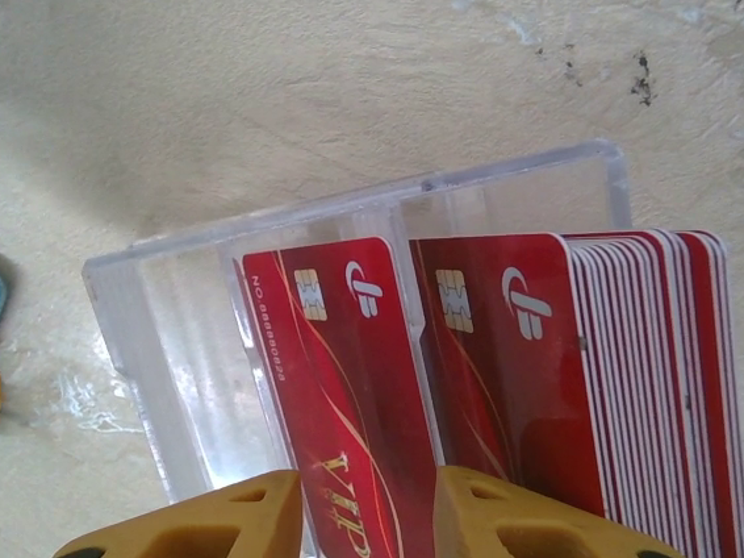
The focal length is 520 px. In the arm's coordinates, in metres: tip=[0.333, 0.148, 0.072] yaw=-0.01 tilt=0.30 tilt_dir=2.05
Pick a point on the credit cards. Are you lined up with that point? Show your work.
Credit cards: pixel (337, 415)
Where the gripper would land: (377, 464)
Gap right in the image ≈ -0.010 m
Gap up in the image ≈ 0.006 m
Image right, in the arm's axes = (cos(yaw), sin(yaw)) = (cos(-0.01), sin(-0.01)) = (1.000, -0.010)
Image up, in the arm's axes = (-sin(yaw), cos(yaw)) = (0.010, 1.000)
Move = gap right × image right + gap up × image up = -0.010 × (1.000, -0.010) + 0.006 × (0.010, 1.000) = (-0.010, 0.006) m
Goal = tip + move = (0.333, 0.148) + (-0.010, 0.006) = (0.323, 0.154) m
Length of the move = √((-0.010)² + 0.006²) = 0.012 m
Lined up (within 0.02 m)? 0.012 < 0.02, so yes
